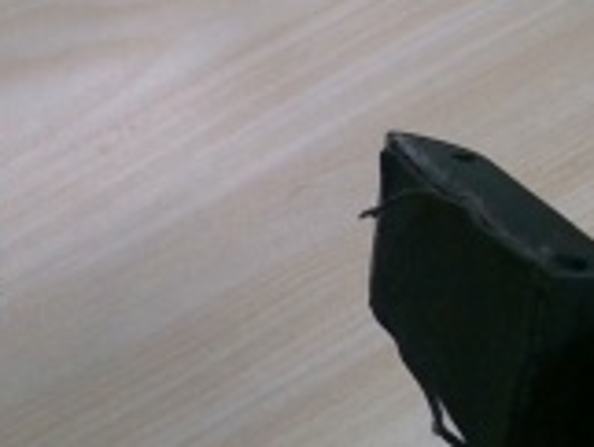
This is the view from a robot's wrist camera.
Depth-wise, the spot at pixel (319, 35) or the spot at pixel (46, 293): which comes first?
The spot at pixel (46, 293).
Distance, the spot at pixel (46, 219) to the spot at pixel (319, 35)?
About 10 centimeters.
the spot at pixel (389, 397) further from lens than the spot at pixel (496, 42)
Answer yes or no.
No.
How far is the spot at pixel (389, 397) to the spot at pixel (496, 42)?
About 12 centimeters.
